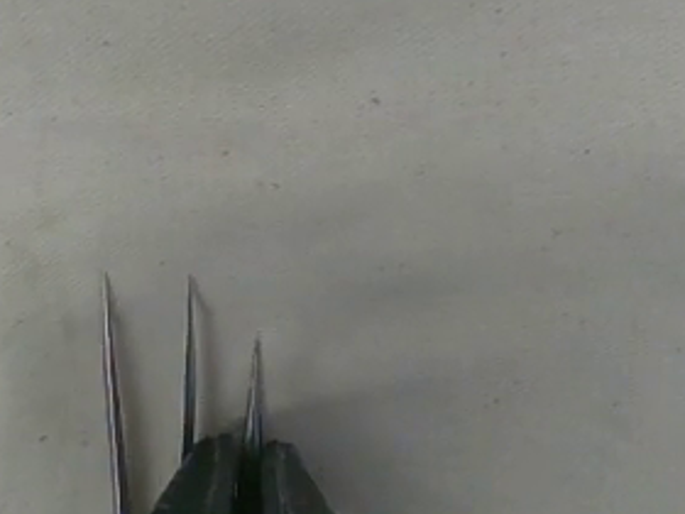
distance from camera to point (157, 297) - 5.4 in
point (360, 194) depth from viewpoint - 5.2 in
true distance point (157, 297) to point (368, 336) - 1.2 in
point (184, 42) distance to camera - 5.0 in
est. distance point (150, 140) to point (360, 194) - 1.2 in
